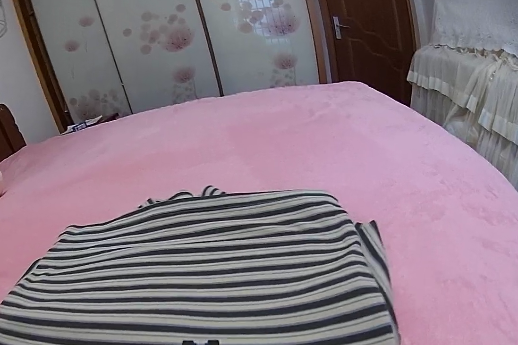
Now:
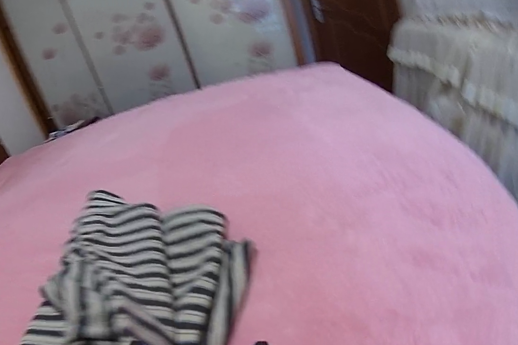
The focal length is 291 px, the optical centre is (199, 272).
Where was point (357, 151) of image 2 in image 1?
[419, 162]
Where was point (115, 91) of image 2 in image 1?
[137, 90]
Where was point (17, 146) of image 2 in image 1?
[32, 136]
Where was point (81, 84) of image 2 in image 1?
[103, 80]
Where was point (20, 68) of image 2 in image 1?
[40, 58]
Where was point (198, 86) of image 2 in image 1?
[224, 92]
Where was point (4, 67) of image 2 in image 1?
[24, 55]
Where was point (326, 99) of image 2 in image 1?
[373, 115]
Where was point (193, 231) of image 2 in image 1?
[323, 210]
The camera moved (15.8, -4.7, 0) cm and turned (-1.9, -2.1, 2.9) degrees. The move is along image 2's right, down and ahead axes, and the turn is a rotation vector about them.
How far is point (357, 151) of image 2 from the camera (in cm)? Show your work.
Same point in image 1: (419, 162)
Lens distortion: too large to triangulate
Depth by eye ≈ 35.1 cm
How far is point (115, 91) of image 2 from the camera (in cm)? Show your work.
Same point in image 1: (137, 90)
Lens distortion: too large to triangulate
Depth by eye ≈ 180.5 cm
